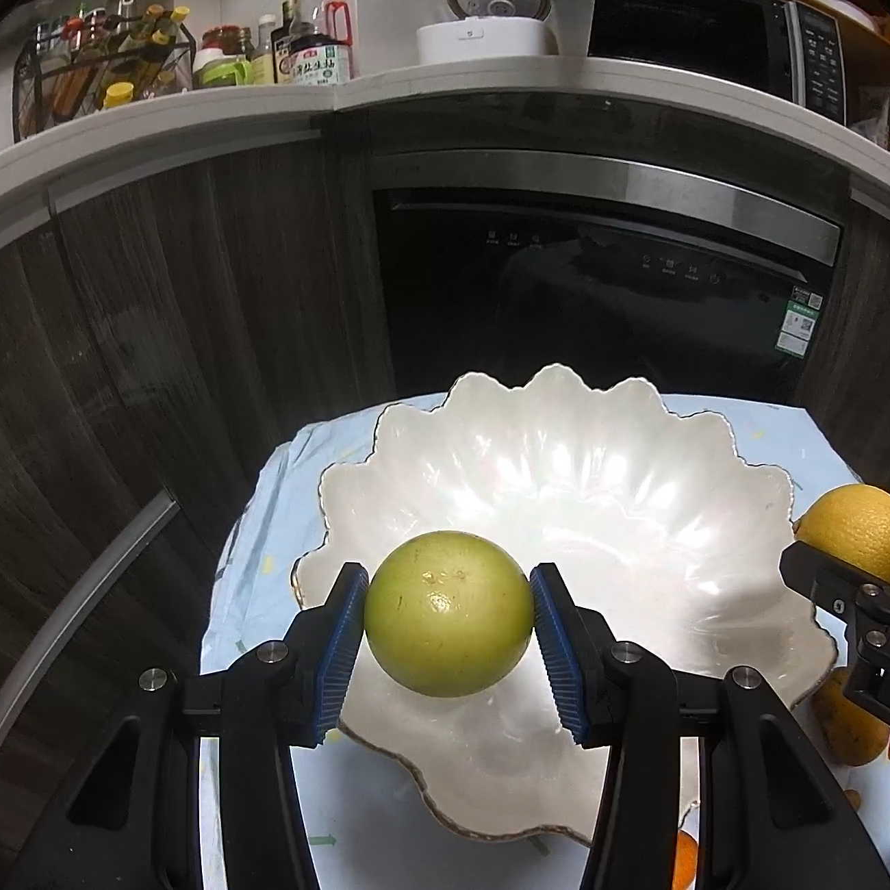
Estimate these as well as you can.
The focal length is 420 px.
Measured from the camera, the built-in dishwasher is 0.442 meters away.
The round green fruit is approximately 0.043 meters in width.
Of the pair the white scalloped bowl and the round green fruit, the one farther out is the white scalloped bowl.
